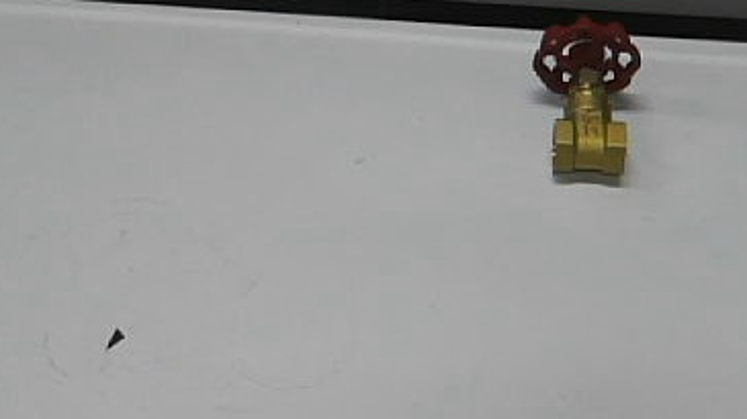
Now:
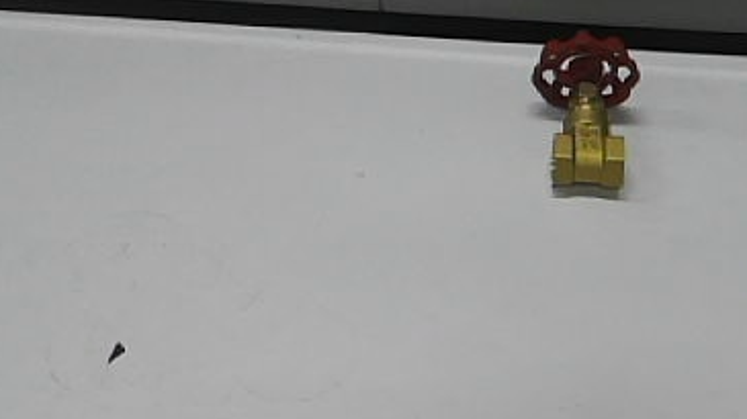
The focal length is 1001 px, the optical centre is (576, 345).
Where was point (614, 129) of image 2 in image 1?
[616, 115]
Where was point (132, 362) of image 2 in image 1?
[130, 349]
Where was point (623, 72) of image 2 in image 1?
[624, 58]
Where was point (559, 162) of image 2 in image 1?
[560, 148]
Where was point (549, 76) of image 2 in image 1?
[550, 62]
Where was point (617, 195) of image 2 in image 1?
[618, 182]
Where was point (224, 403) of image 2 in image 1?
[223, 391]
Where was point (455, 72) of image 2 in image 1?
[455, 58]
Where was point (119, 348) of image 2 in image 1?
[118, 335]
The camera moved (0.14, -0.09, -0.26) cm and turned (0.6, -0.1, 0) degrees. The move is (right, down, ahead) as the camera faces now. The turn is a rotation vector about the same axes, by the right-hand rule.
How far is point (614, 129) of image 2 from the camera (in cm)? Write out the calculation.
Match in image 1: (616, 115)
Lens distortion: small
With the camera's turn undone = (616, 115) rotated by (-0.6, 0.1, 0) degrees = (618, 126)
Parallax in x = 618 − 614 = 4 px, too small to triangulate
Depth by eye ≈ 51.5 cm
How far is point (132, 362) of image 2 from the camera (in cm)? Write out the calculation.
Match in image 1: (130, 349)
Lens distortion: small
With the camera's turn undone = (130, 349) rotated by (-0.6, 0.1, 0) degrees = (132, 359)
Parallax in y = 359 − 362 = -3 px, too small to triangulate
Depth by eye ≈ 39.2 cm
